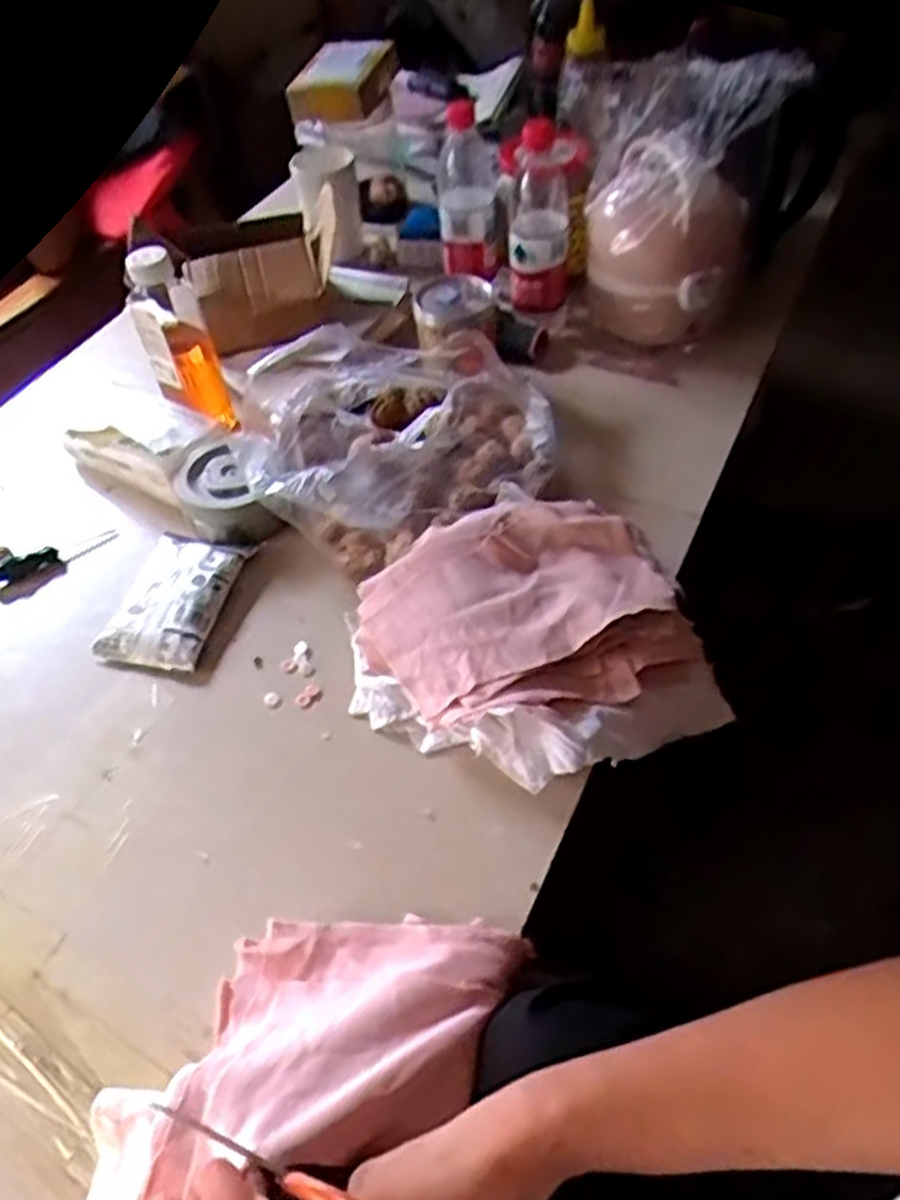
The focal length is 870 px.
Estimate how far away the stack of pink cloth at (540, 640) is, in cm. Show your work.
Edge pixels: (348, 708), (730, 708)
Actual size: about 30.5 cm
Size in pixels = 730 - 348 = 382 px
Depth = focal length * actual size / size in pixels = 870 * 30.5 / 382 = 69.5 cm
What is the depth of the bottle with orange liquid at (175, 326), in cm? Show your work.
Edge pixels: (153, 243), (220, 426)
Actual size: about 19.1 cm
Size in pixels = sqrt((220 - 153)^2 + (426 - 243)^2) = 195 px
Depth = focal length * actual size / size in pixels = 870 * 19.1 / 195 = 85.2 cm
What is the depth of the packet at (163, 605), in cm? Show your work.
Edge pixels: (92, 654), (255, 550)
Actual size: about 17.1 cm
Size in pixels = sqrt((255 - 92)^2 + (654 - 550)^2) = 193 px
Depth = focal length * actual size / size in pixels = 870 * 17.1 / 193 = 77.1 cm
